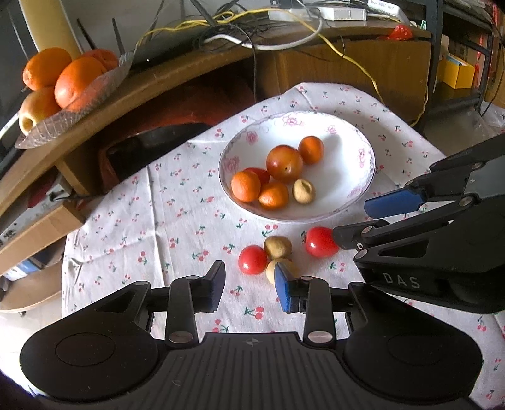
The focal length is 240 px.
From which side should air be blown at the cherry-print cloth at (176,221) to move it away from the photo's middle, right or left?
(A) right (B) left
(A) right
In image coordinates where y increases downward, which object has the bigger y value: the red tomato at (252,260) or the big red-orange fruit at (284,163)?
(A) the big red-orange fruit (B) the red tomato
(B) the red tomato
